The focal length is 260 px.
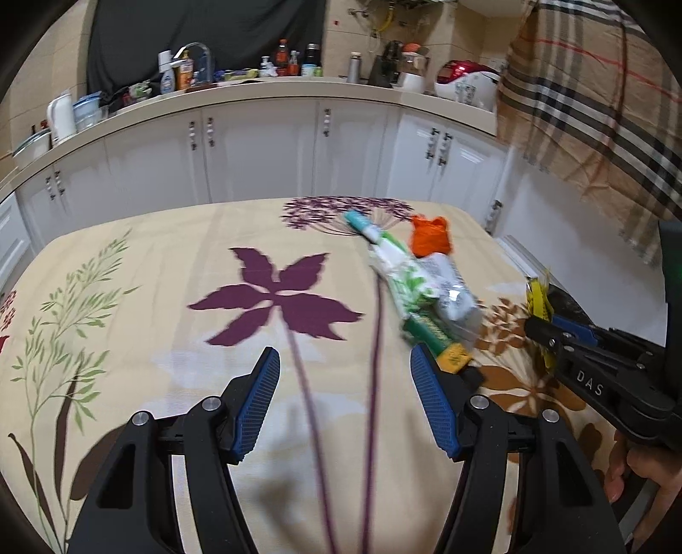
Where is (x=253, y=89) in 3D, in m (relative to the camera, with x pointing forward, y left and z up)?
(0.675, 0.317, 0.680)

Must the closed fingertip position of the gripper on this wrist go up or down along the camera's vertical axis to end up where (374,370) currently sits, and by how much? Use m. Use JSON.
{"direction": "down", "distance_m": 0.021}

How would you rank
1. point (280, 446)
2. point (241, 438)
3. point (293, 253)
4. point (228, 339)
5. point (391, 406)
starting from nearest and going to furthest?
point (241, 438) < point (280, 446) < point (391, 406) < point (228, 339) < point (293, 253)

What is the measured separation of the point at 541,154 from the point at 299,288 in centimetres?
55.0

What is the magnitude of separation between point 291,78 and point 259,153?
0.684 m

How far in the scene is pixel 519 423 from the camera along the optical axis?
6.6 cm

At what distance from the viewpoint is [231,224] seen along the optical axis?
0.905 ft

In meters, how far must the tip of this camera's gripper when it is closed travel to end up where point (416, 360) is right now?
0.037

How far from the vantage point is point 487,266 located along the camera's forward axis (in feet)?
0.849

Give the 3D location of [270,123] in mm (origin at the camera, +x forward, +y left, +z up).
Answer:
(806, 276, 601)

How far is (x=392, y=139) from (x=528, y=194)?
0.691 metres

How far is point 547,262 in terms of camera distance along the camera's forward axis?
1.567 ft

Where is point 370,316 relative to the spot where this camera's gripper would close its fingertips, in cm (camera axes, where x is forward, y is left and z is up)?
(6.7, -2.0, 1.1)

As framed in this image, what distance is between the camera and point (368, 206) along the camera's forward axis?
1.074 feet

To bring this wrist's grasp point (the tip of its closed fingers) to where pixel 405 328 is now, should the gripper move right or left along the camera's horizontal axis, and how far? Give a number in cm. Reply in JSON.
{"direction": "right", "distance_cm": 4.2}

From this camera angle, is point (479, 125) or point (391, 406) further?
point (479, 125)

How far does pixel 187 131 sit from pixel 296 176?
0.493 m

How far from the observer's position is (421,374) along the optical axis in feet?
0.341

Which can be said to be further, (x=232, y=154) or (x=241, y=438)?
(x=232, y=154)

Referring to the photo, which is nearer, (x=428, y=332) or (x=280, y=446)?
(x=280, y=446)

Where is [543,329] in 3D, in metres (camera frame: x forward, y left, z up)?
(0.147, -0.143, -0.032)

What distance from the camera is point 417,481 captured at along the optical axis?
0.112m

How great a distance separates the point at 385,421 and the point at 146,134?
110.9 cm

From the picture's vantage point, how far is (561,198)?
1.325ft

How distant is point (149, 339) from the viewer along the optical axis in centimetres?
15.6

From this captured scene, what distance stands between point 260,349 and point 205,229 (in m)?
0.181

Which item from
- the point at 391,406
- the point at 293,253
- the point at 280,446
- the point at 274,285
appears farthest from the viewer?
the point at 293,253
